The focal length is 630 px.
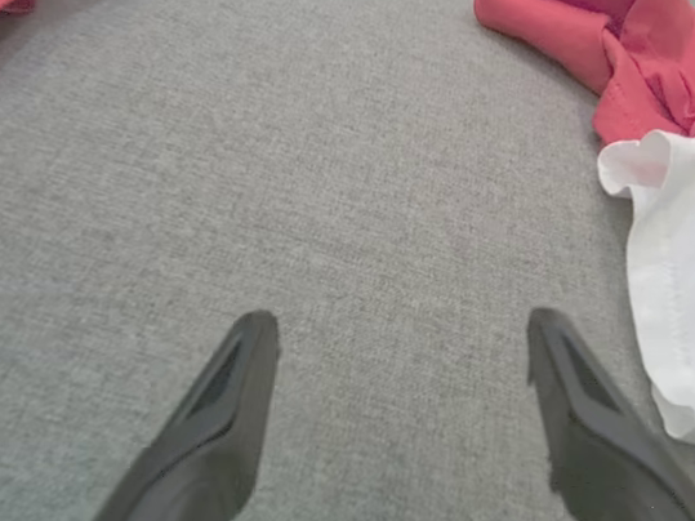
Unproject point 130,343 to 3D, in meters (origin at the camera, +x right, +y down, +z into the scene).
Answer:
(-0.046, 0.018, 0.138)

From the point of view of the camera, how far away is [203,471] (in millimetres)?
77

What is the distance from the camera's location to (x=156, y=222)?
16.0cm

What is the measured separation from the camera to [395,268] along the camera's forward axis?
0.169 metres

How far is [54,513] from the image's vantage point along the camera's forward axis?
0.376 feet

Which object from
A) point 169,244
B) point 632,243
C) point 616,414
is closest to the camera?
point 616,414

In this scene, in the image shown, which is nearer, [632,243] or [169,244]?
[169,244]

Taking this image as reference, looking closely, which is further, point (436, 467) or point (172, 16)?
point (172, 16)

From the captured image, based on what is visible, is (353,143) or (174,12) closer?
(353,143)

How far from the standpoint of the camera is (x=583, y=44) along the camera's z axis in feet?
0.898

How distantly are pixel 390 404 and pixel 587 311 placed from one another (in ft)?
0.230

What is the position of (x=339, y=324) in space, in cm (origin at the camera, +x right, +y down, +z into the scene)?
(-0.1, 1.5, 15.3)

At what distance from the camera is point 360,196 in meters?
0.185

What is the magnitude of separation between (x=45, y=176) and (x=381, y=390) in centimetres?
9.8

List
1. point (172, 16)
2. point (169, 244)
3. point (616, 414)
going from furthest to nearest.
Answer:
1. point (172, 16)
2. point (169, 244)
3. point (616, 414)

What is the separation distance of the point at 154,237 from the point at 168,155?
0.101ft

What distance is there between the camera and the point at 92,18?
214 millimetres

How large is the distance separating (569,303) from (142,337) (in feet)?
0.372

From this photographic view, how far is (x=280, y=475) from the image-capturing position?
0.417ft

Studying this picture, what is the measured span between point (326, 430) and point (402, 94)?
0.457 feet

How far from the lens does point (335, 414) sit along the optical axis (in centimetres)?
13.8

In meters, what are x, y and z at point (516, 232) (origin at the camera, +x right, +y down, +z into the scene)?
(0.052, -0.008, 0.191)

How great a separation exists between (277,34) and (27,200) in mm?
120
